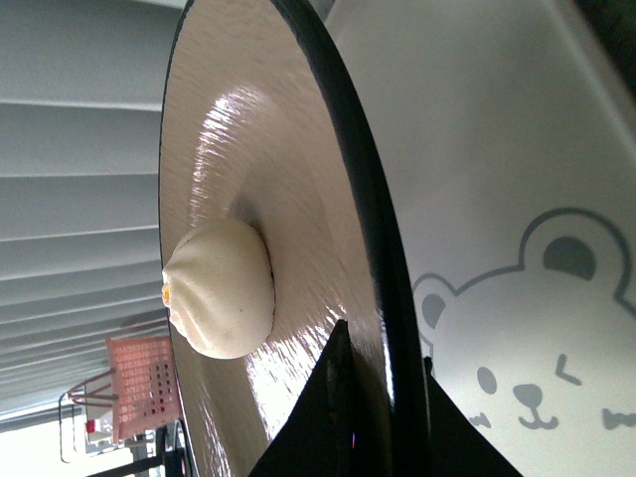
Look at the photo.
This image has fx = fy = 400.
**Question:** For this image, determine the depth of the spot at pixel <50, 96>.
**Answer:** I'd say 29.7 centimetres.

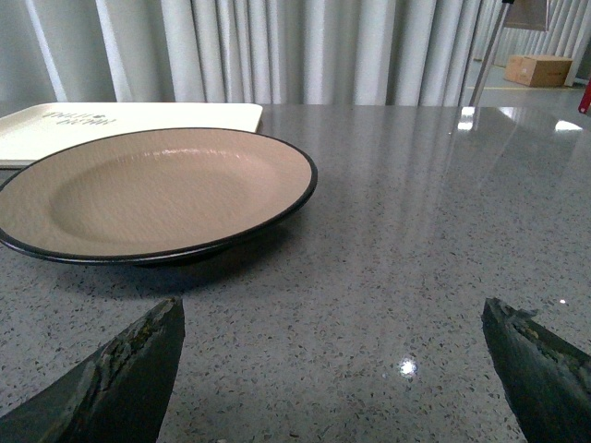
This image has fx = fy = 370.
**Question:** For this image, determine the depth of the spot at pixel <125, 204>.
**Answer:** I'd say 29.2 centimetres.

